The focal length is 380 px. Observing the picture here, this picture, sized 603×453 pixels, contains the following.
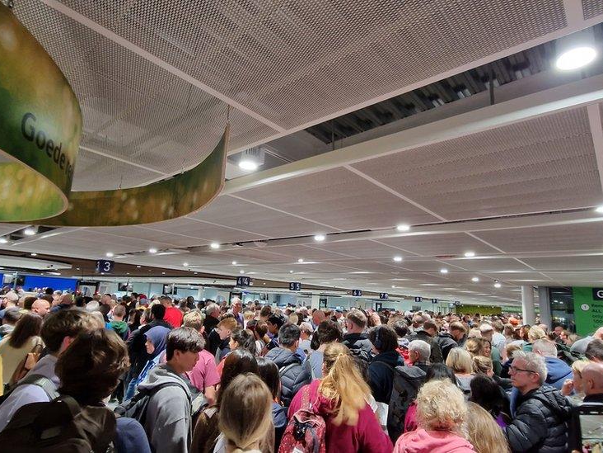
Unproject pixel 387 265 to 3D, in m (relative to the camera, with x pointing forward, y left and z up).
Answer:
(11.62, -2.61, -1.18)

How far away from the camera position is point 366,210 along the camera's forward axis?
5356mm

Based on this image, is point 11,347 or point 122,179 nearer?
point 11,347

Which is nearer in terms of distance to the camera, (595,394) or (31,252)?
(595,394)

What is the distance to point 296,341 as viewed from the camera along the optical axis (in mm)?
4047

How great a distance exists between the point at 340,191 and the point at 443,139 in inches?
64.8

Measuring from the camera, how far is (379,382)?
3892mm

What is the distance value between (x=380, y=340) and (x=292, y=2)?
3298 mm

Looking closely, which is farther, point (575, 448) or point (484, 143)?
point (484, 143)

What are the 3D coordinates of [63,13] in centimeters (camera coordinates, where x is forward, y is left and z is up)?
(199, 126, 113)

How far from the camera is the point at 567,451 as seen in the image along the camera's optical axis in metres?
2.81

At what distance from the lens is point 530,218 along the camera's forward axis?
5329mm

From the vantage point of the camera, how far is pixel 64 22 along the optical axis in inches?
82.8

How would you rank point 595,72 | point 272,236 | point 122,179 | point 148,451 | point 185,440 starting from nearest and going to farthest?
point 148,451 → point 185,440 → point 595,72 → point 122,179 → point 272,236

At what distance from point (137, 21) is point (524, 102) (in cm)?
252

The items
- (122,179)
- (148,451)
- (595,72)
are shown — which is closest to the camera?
(148,451)

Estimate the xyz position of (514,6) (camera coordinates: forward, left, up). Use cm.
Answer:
(178, -98, 102)

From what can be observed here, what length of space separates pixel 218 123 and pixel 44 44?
4.10 feet

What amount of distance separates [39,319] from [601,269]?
11969 mm

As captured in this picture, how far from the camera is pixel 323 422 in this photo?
245 cm

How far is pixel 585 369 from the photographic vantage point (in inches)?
130

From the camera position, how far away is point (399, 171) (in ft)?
12.5

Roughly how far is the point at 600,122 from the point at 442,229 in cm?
368
